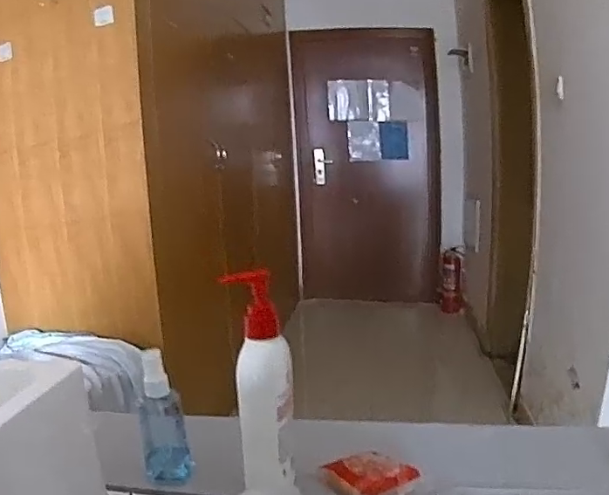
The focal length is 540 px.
Between the surface at (x=564, y=232) and the surface at (x=466, y=319), how far is it? Answer in a sentence. Answer: The estimated distance from the surface at (x=564, y=232) to the surface at (x=466, y=319) is 1.94 m.
The surface at (x=564, y=232) is it farther from camera than the surface at (x=399, y=57)? Answer: no
What distance is the surface at (x=466, y=319) from the camera at? Answer in a sentence. Answer: The surface at (x=466, y=319) sits 3.52 m from the camera.
I need to know: is the surface at (x=520, y=244) nearer the camera than the surface at (x=367, y=331) is? Answer: yes
Length of the straight line joining the surface at (x=367, y=331) and the surface at (x=500, y=318)? Answer in a sentence. Answer: The vector from the surface at (x=367, y=331) to the surface at (x=500, y=318) has a length of 0.86 m.
Hey, which is nearer the camera, the surface at (x=61, y=117) or the surface at (x=500, y=318)? Answer in a sentence. Answer: In the depth comparison of the surface at (x=61, y=117) and the surface at (x=500, y=318), the closer one is the surface at (x=61, y=117).
